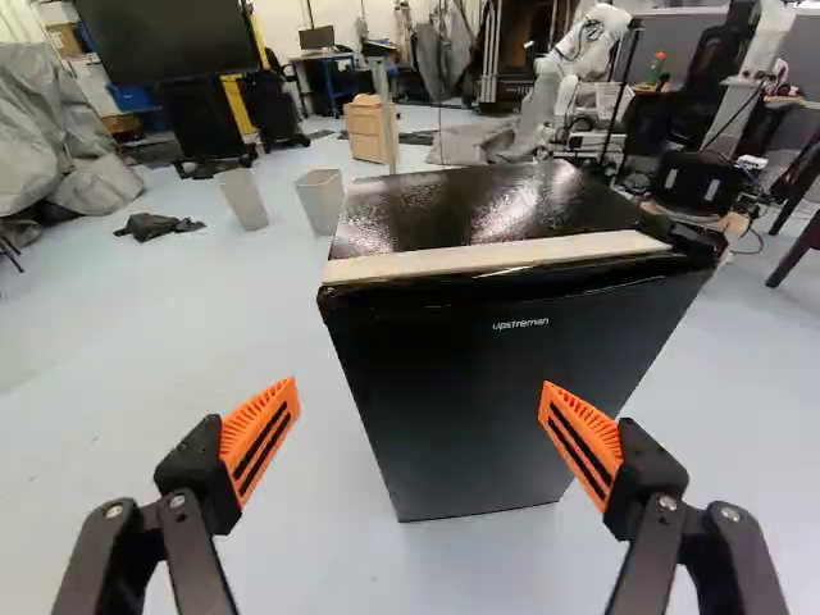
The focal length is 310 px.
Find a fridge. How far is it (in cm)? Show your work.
Pixel: (499, 372)
Endpoints: (337, 355), (680, 319)
Size in the image = sqrt((680 - 337)^2 + (355 - 319)^2) = 345 px
True size ≈ 45.4 cm
Depth = focal length * true size / size in the image = 310 * 45.4 / 345 = 40.8 cm
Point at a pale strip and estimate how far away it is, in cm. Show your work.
Pixel: (499, 255)
Endpoints: (323, 274), (657, 240)
Size in the image = sqrt((657 - 323)^2 + (274 - 240)^2) = 336 px
True size ≈ 41.8 cm
Depth = focal length * true size / size in the image = 310 * 41.8 / 336 = 38.6 cm
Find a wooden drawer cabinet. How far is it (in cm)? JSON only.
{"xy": [372, 133], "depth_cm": 311.1}
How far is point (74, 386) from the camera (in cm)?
123.5
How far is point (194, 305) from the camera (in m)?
1.62
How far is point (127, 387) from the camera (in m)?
1.22
